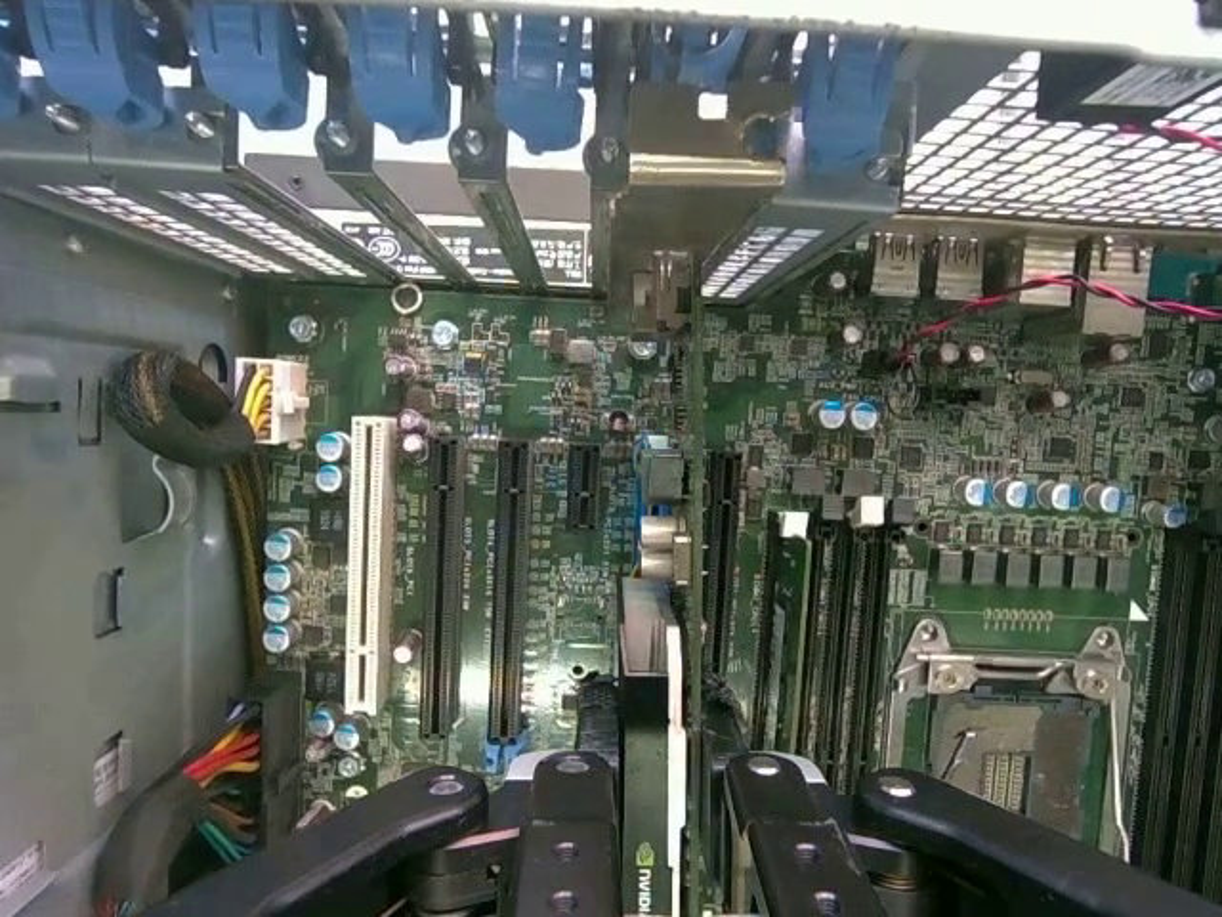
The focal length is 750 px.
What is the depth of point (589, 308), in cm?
22.2
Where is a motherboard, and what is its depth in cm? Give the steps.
Position in the image: (940, 514)
Endpoints: (270, 499), (1161, 557)
Size in pixels = √((1161 - 270)² + (557 - 499)²) = 893 px
Physical size ≈ 27.3 cm
Depth = focal length · physical size / size in pixels = 750 · 27.3 / 893 = 22.9 cm
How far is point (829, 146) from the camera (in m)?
0.106
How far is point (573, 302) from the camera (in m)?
0.221
